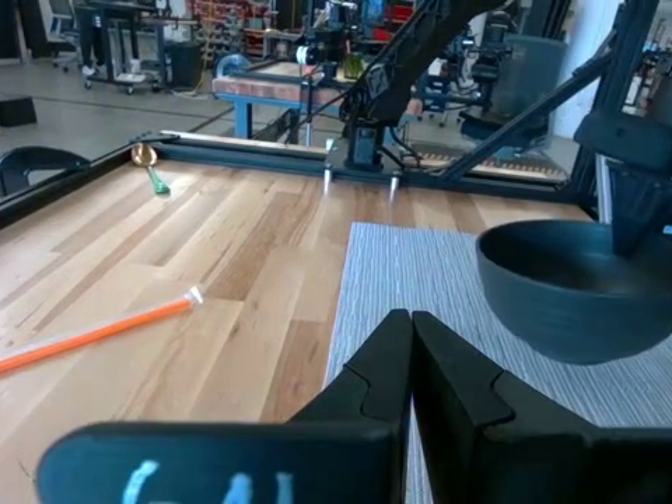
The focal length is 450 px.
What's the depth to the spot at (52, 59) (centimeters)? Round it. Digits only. 533
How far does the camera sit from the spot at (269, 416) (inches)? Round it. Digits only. 12
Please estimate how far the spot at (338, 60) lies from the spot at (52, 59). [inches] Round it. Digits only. 196
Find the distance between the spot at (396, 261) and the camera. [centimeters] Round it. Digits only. 50
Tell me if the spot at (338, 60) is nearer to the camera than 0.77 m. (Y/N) N.
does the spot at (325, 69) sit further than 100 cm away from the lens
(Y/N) Y.
